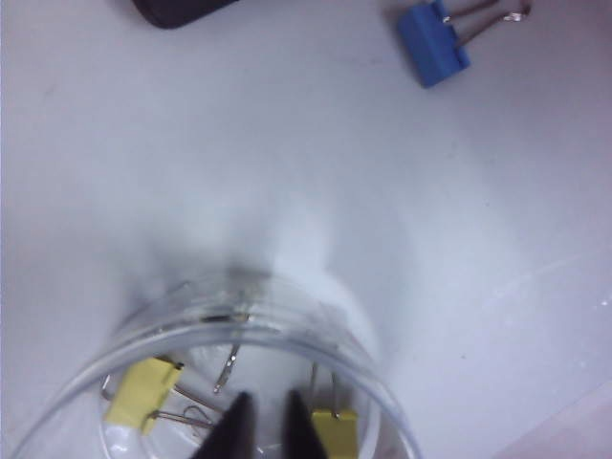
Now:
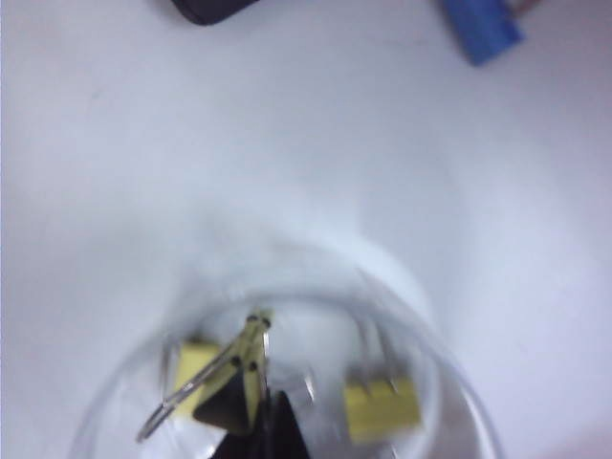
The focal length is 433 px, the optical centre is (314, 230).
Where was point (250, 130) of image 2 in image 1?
[206, 138]
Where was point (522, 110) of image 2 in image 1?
[468, 132]
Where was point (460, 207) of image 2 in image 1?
[410, 221]
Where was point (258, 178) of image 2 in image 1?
[213, 187]
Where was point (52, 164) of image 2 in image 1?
out of view
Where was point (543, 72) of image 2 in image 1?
[487, 97]
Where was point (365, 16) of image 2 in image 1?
[324, 34]
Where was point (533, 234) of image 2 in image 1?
[476, 249]
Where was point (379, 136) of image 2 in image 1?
[335, 150]
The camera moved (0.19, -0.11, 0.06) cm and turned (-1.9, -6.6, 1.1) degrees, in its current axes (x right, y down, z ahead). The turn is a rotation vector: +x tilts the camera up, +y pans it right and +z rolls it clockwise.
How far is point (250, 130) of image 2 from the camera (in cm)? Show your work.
Same point in image 1: (206, 138)
Lens distortion: small
With the camera's turn undone = (206, 138) rotated by (1.9, 6.6, -1.1) degrees = (255, 127)
Parallax in x = 255 - 250 = 5 px, too small to triangulate
Depth by eye: about 14.9 cm
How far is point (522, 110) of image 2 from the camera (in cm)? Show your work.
Same point in image 1: (468, 132)
Lens distortion: small
With the camera's turn undone = (468, 132) rotated by (1.9, 6.6, -1.1) degrees = (526, 108)
Parallax in x = 526 - 522 = 4 px, too small to triangulate
Depth by eye: about 15.0 cm
